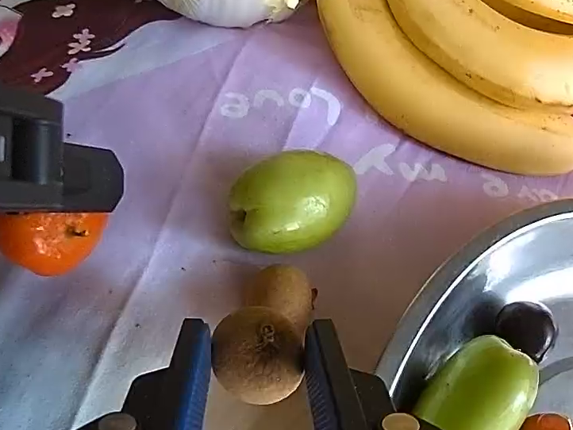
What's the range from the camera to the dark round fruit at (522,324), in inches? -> Roughly 6.2 inches.
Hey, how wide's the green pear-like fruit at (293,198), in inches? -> Roughly 1.8 inches.
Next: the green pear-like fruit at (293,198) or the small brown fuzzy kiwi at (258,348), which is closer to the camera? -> The small brown fuzzy kiwi.
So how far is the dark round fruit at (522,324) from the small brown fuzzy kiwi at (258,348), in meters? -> Roughly 0.108 meters.
